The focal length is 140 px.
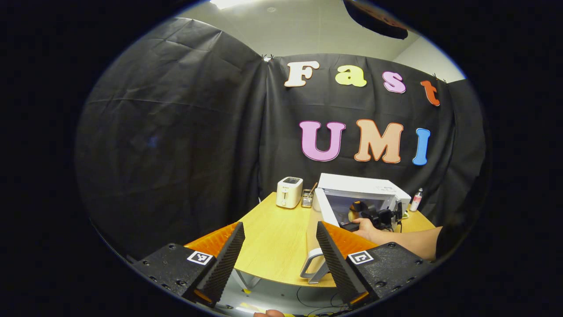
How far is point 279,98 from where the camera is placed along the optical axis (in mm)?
968

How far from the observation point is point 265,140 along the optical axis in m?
1.031

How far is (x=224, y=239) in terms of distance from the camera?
9.9cm

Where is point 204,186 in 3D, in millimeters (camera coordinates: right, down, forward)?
(-399, 148, 640)

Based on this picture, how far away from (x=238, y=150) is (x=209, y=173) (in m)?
0.273

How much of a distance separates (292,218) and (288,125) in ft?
2.278

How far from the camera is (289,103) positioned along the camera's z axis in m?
0.948

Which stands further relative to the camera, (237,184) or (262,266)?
(237,184)

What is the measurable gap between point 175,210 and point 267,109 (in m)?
0.965

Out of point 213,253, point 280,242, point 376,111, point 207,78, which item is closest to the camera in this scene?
point 213,253

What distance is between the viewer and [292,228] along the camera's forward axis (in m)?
0.570

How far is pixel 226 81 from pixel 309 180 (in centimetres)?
92.3

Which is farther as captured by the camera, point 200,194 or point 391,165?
point 391,165

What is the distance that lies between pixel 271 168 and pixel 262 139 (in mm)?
258

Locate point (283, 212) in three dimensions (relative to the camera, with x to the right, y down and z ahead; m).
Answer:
(0.011, 0.309, 0.703)

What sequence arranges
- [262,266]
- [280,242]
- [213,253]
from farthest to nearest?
[280,242] > [262,266] > [213,253]

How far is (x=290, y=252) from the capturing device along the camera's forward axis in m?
0.412

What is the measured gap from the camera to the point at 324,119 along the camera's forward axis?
2.865ft

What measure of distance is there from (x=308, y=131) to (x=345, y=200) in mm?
597

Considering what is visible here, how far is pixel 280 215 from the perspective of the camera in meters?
0.674

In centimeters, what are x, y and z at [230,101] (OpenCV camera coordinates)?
(-30.4, -40.3, 72.9)

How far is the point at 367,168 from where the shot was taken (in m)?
0.792

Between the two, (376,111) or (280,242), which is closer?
(280,242)
